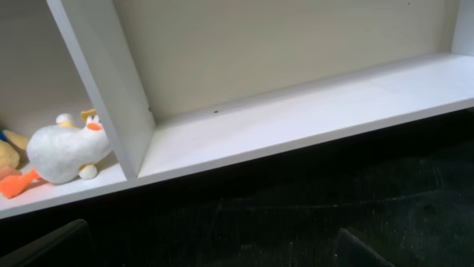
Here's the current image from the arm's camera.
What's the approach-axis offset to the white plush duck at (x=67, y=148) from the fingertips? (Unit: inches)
roughly 8.1 inches
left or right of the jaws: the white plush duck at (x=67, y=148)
left
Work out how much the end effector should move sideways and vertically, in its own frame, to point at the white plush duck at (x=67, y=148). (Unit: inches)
left: 7.4 inches; down: 3.2 inches
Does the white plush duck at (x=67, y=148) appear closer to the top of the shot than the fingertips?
yes
